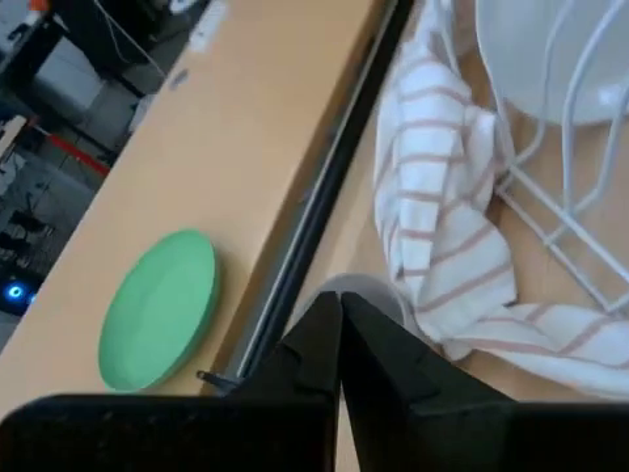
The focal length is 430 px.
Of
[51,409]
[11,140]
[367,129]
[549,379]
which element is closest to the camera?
[51,409]

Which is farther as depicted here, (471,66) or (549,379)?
(471,66)

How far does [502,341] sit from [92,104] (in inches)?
162.48

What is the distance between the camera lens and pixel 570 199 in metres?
0.37

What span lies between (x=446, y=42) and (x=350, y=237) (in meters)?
0.22

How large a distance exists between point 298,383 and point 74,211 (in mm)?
3415

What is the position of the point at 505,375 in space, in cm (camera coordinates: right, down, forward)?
(14.2, 10.4, 32.4)

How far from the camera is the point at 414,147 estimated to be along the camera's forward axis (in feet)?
1.21

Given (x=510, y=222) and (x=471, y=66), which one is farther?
(x=471, y=66)

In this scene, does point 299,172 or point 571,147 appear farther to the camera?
point 299,172

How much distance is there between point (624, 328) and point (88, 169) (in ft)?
10.23

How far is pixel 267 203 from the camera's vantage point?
619 millimetres

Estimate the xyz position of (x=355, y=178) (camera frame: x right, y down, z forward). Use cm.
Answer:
(5.1, -7.1, 53.7)

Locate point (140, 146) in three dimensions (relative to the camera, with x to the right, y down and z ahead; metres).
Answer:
(-0.451, -0.233, 1.072)

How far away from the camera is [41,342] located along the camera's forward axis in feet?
2.73

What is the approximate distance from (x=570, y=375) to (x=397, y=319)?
0.11 metres

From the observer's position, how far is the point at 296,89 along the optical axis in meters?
0.74

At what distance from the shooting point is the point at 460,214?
352 mm

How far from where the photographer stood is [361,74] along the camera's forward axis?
2.290ft

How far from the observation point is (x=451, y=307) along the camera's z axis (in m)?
0.33

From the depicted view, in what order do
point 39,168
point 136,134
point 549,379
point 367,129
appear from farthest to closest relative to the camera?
point 39,168
point 136,134
point 367,129
point 549,379

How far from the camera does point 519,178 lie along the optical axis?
40.1cm

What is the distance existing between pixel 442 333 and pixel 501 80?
0.723ft
